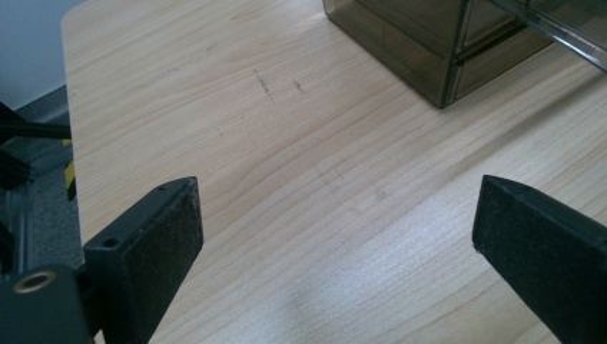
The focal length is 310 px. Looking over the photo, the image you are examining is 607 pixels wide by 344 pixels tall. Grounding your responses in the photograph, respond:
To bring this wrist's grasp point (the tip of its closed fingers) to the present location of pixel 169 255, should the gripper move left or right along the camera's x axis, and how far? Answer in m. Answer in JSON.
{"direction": "left", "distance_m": 0.043}

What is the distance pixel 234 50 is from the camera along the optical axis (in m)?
0.255

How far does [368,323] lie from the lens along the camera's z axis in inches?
5.33

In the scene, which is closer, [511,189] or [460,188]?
[511,189]

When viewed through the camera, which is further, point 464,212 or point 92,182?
point 92,182

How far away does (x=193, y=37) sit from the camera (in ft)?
0.909

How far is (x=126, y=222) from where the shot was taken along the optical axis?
2.68 inches

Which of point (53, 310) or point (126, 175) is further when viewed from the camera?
point (126, 175)

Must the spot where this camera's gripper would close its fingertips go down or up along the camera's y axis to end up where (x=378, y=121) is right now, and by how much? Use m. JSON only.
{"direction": "up", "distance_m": 0.038}

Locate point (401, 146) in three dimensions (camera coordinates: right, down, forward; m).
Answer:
(0.055, -0.014, 0.176)

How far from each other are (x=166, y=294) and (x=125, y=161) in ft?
0.561

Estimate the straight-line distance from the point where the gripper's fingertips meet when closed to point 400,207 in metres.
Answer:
0.061

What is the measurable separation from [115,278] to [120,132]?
0.675 feet

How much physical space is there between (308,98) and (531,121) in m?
0.130

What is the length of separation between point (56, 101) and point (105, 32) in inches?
46.77

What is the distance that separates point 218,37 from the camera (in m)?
0.269

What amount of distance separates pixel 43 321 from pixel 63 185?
1.270 meters

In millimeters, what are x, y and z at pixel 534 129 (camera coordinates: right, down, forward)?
(124, -23, 165)

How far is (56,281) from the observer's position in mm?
57

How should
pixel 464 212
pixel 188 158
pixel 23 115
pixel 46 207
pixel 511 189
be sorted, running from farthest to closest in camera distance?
pixel 23 115 > pixel 46 207 > pixel 188 158 > pixel 464 212 > pixel 511 189

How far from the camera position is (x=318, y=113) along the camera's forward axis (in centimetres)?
20.2

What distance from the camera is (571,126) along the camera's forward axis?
16.1cm

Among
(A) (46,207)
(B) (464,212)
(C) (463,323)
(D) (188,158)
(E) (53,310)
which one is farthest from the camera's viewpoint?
(A) (46,207)

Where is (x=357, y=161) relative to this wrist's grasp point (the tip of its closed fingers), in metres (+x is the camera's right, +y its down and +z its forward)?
(0.021, -0.014, 0.064)

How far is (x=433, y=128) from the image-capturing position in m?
0.178

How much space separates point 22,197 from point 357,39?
1.327m

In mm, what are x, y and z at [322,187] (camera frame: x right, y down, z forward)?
(11, 8, 174)
